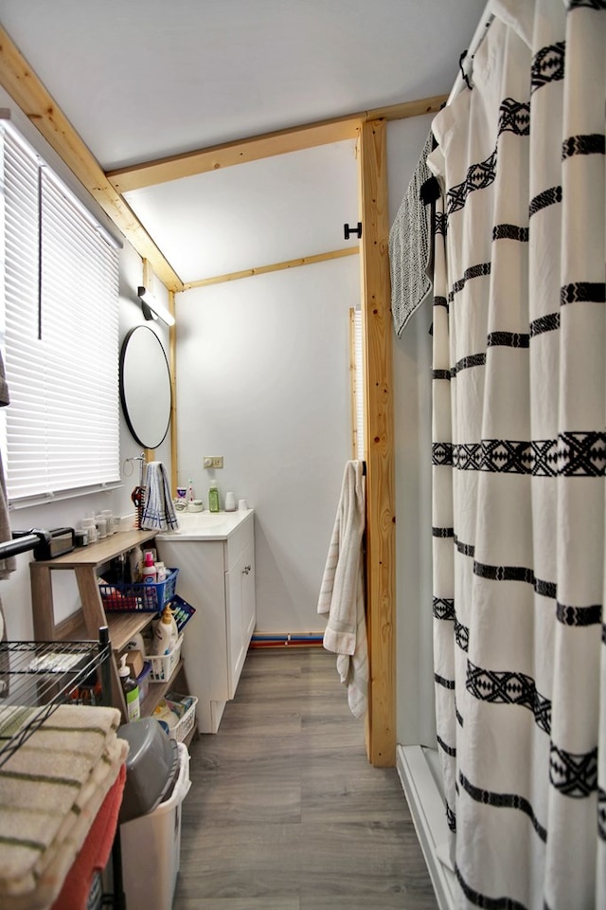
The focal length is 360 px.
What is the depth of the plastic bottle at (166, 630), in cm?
143.6
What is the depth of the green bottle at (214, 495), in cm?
233.4
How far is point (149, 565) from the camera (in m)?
1.484
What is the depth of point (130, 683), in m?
1.193
